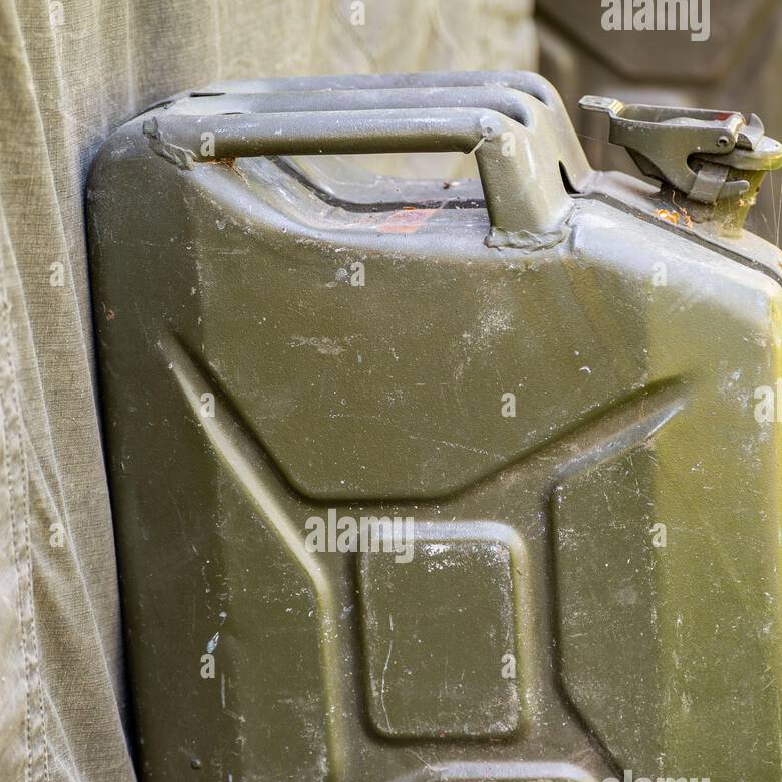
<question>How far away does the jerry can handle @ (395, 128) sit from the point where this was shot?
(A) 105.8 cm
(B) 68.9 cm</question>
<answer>(A) 105.8 cm</answer>
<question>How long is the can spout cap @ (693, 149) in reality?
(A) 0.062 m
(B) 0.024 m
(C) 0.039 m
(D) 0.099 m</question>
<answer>(D) 0.099 m</answer>
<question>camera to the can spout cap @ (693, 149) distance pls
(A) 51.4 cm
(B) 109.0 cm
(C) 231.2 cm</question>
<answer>(B) 109.0 cm</answer>
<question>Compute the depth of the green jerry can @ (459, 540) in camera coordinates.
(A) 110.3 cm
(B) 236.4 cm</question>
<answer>(A) 110.3 cm</answer>
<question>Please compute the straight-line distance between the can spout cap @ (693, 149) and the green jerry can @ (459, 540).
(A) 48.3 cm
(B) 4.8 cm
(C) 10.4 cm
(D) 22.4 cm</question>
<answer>(D) 22.4 cm</answer>
